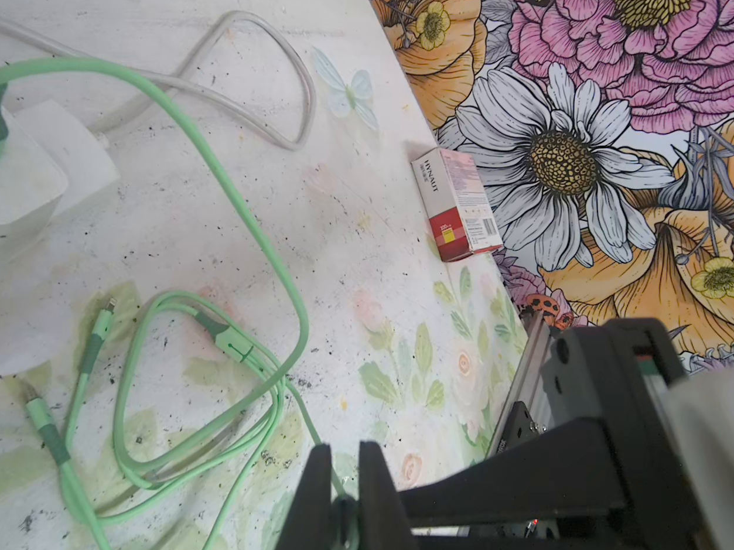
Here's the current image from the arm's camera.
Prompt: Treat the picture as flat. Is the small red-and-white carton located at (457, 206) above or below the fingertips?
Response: above

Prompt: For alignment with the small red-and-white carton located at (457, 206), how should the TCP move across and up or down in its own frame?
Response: right 13.3 centimetres and down 9.2 centimetres

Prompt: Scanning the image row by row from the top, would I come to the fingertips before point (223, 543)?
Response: yes

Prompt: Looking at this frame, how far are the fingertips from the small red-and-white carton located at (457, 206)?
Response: 42.5 centimetres

